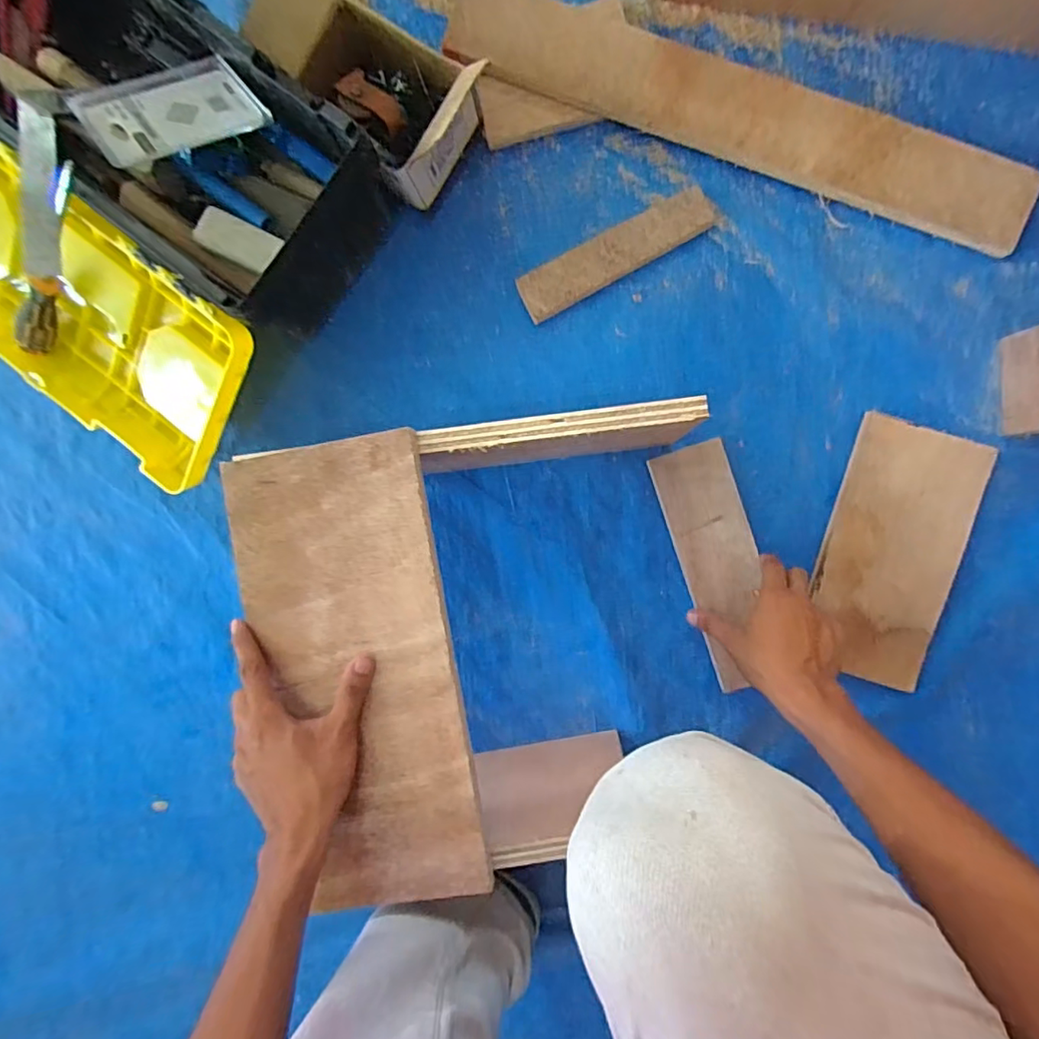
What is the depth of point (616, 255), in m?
0.58
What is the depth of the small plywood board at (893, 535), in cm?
58.3
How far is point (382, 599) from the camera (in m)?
0.45
